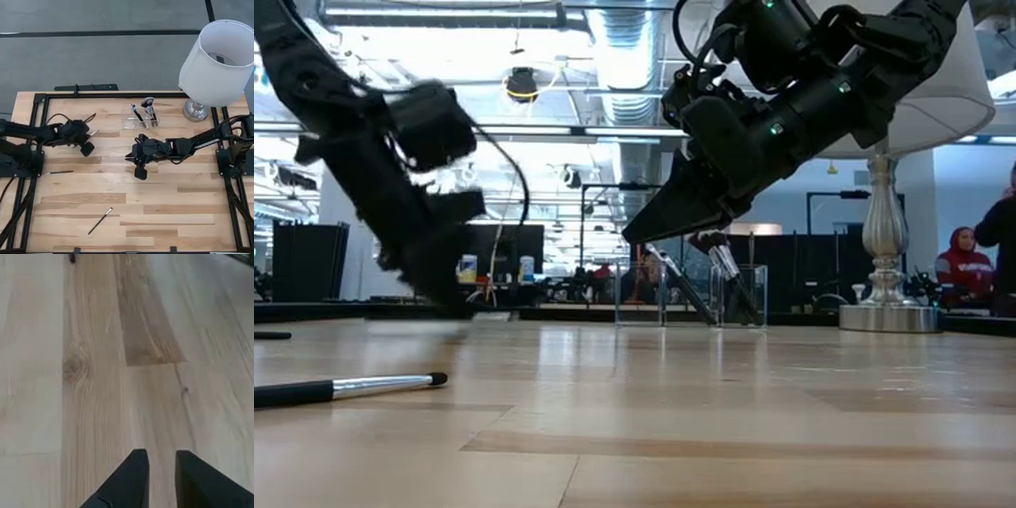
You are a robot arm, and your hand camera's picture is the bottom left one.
Q: how far away is the surface at (94, 477) from the camera in this shot
I need it in cm. Digits only.
A: 19.3
Q: The surface at (251, 458) vs the surface at (31, 344): is the first one nearer the camera? Reply YES or NO.
A: YES
Q: The surface at (101, 337) is further than the surface at (182, 483) by how much (cm)? Digits only.
A: 17.0
Q: How far is the surface at (94, 477) from the surface at (31, 344) (cm)? Digits only.
A: 11.3
Q: Report the depth value at the surface at (23, 285). I need it in cm. Digits only.
A: 30.2
Q: What is the distance between the surface at (251, 458) and the surface at (182, 483), measured point to point (cm)? Digits only.
A: 12.1
